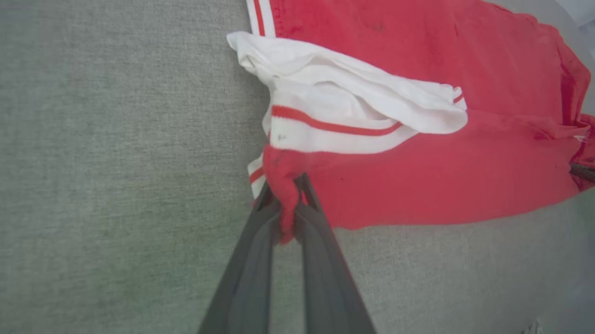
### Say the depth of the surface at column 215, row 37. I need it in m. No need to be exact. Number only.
0.14

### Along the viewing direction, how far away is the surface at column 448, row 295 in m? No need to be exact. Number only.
0.17

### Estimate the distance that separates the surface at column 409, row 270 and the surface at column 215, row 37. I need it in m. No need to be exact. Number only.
0.20

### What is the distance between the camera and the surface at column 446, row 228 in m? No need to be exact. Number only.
0.17

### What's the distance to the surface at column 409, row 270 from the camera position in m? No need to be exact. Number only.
0.16

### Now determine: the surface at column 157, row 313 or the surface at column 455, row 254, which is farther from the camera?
surface at column 455, row 254

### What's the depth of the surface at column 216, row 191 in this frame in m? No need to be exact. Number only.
0.12

